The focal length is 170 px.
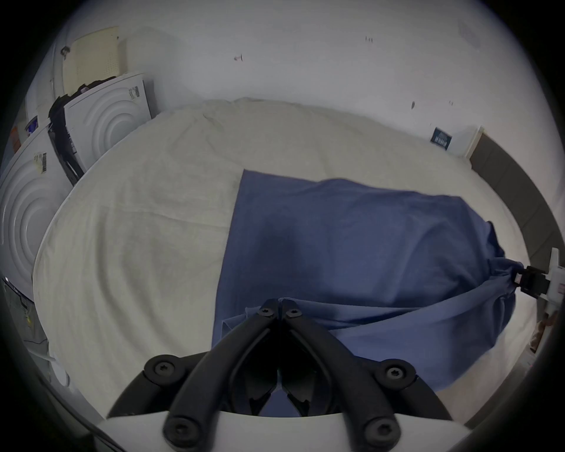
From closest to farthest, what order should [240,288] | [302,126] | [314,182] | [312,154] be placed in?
[240,288] → [314,182] → [312,154] → [302,126]

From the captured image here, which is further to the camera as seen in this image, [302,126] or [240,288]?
[302,126]

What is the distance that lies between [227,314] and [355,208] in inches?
8.28

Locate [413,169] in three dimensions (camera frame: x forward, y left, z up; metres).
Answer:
(0.345, -0.354, 0.156)

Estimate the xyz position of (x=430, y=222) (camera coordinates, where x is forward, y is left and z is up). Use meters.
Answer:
(0.217, -0.255, 0.008)

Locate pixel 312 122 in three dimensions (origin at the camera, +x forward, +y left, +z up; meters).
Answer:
(0.466, -0.097, 0.335)

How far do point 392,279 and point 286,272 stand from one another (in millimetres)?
126

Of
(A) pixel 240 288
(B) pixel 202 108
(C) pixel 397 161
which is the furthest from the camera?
(B) pixel 202 108

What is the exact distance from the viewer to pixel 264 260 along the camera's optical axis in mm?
172

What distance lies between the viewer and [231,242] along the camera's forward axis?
0.600 feet

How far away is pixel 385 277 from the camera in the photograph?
0.545 feet

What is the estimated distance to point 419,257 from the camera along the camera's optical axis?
182mm

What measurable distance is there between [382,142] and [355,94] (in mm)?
478

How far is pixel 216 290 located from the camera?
0.489ft

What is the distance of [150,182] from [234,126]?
28.3 centimetres

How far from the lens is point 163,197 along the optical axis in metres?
0.222

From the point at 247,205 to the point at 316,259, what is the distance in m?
0.112

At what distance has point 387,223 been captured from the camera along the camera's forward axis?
21.4cm

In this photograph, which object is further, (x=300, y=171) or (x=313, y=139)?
(x=313, y=139)

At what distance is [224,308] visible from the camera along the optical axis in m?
0.139

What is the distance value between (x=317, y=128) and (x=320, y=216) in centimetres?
35.6

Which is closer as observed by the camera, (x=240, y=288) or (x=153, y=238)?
(x=240, y=288)

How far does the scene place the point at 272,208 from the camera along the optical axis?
215mm
